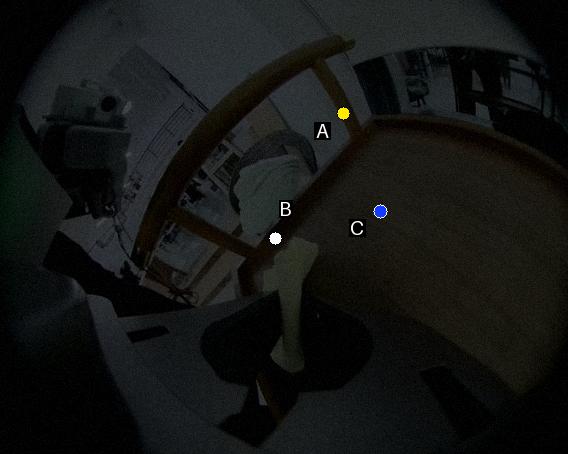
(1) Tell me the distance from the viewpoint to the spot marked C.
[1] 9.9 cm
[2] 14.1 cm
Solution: 1
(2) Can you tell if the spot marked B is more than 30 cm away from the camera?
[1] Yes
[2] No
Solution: 2
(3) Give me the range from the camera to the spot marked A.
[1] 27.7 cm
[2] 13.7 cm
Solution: 2
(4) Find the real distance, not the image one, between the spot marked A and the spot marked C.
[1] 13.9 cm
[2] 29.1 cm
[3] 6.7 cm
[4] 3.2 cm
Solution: 1
